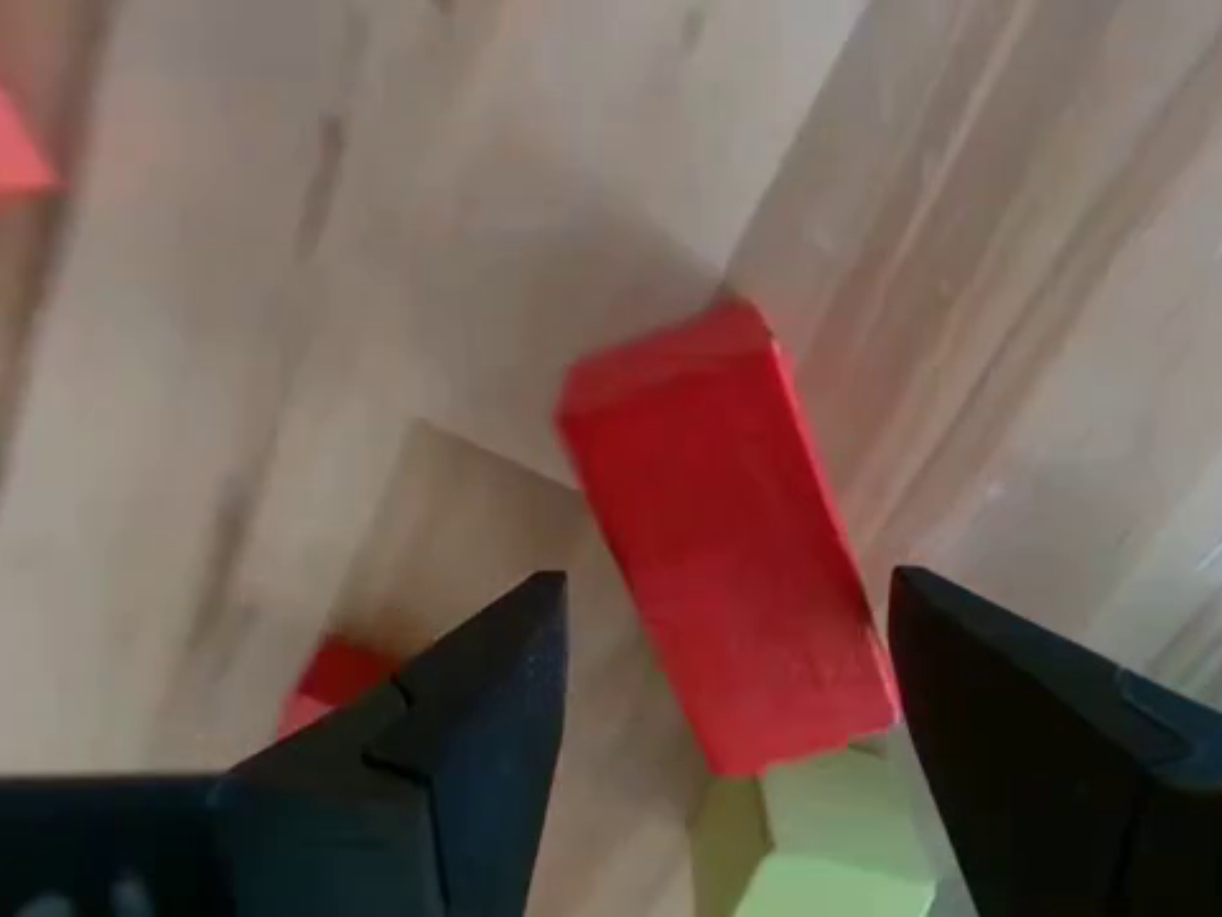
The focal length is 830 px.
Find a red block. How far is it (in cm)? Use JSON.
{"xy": [681, 424], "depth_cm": 10.2}
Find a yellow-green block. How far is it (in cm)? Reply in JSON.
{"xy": [805, 831], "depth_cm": 13.1}
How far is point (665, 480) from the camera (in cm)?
10.4
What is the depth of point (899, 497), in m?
0.140
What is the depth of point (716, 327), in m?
0.117
